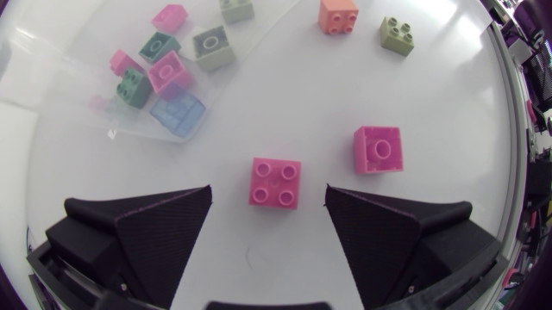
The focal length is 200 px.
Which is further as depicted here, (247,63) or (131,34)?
(131,34)

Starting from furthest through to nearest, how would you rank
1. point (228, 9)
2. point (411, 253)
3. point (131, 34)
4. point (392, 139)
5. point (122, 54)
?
point (131, 34), point (228, 9), point (122, 54), point (392, 139), point (411, 253)

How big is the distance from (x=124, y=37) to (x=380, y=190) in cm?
36.6

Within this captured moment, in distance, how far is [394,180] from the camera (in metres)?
0.130

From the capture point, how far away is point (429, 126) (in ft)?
0.441

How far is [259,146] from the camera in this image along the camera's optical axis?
147 mm

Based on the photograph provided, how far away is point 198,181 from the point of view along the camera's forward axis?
0.478 feet

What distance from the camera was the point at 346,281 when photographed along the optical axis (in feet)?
0.381

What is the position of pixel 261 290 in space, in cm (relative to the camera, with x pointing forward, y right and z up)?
(12.1, -0.5, -11.9)

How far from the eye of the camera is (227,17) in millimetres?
180

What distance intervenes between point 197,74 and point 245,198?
11.8cm

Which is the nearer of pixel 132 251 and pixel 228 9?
pixel 132 251

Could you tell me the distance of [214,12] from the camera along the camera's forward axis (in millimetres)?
186

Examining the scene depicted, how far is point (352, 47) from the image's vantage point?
0.158 meters

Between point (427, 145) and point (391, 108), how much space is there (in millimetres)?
49

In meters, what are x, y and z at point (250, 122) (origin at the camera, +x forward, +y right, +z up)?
(0.151, -0.014, 0.014)

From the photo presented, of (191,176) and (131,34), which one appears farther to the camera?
(131,34)

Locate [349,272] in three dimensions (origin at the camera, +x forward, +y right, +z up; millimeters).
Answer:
(118, 64, -104)

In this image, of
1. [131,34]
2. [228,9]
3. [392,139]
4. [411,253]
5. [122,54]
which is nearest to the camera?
[411,253]

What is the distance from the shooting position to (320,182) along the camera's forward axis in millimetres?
136

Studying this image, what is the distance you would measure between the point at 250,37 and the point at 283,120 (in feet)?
0.303

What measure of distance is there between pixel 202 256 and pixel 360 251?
0.400ft

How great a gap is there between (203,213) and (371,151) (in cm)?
11.1
